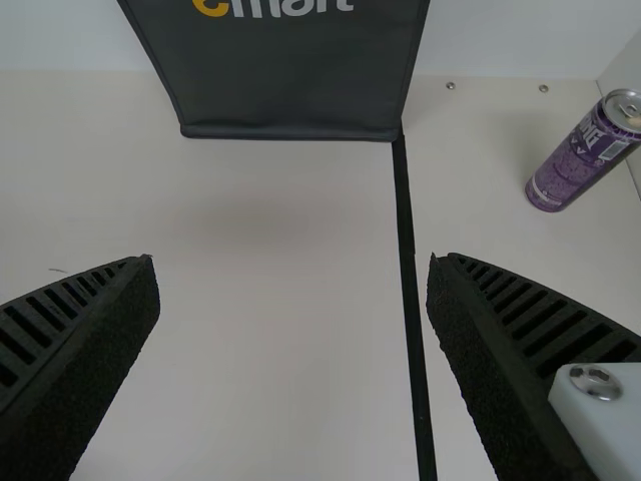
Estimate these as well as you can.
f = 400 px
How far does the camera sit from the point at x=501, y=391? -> 7cm
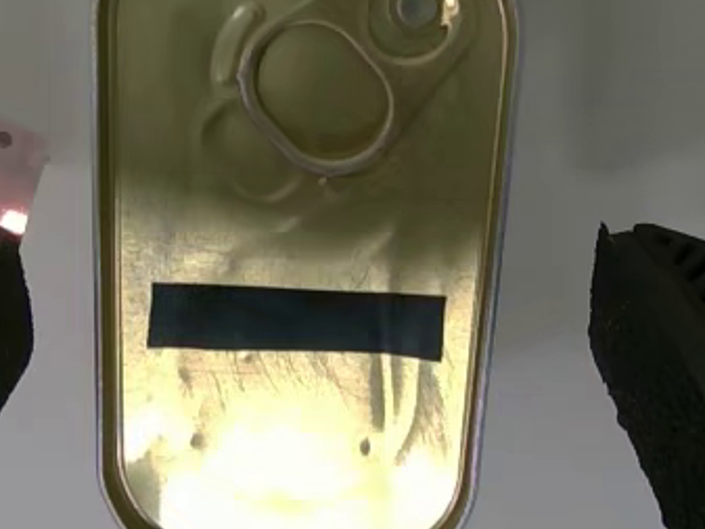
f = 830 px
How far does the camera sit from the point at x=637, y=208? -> 17cm
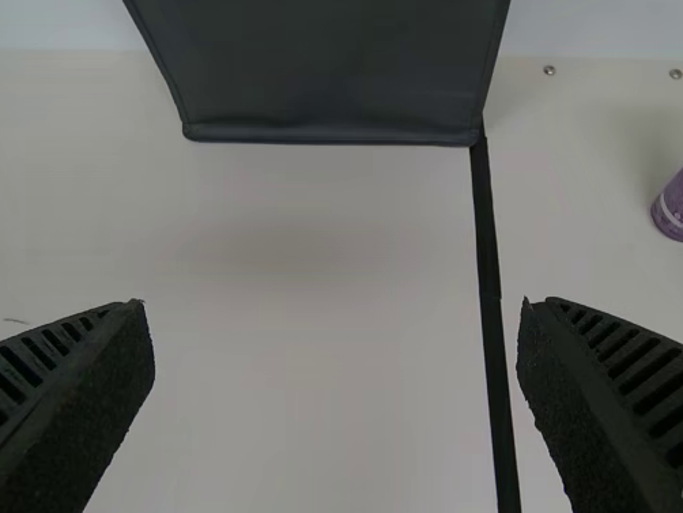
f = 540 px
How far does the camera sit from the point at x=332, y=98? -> 50cm
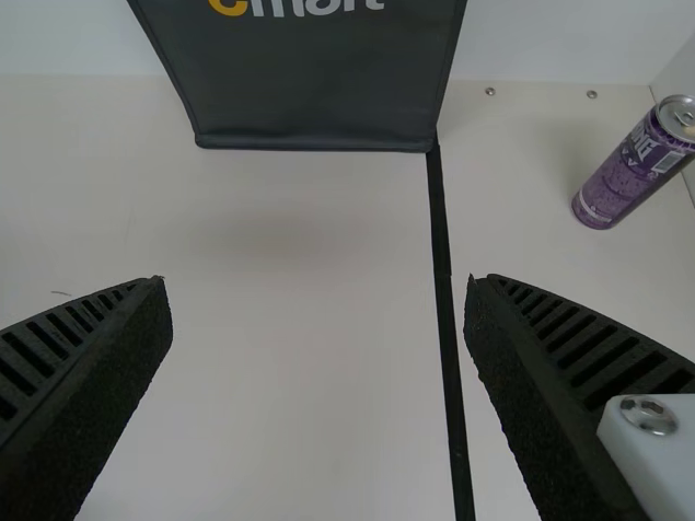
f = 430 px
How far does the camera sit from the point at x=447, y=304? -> 46cm
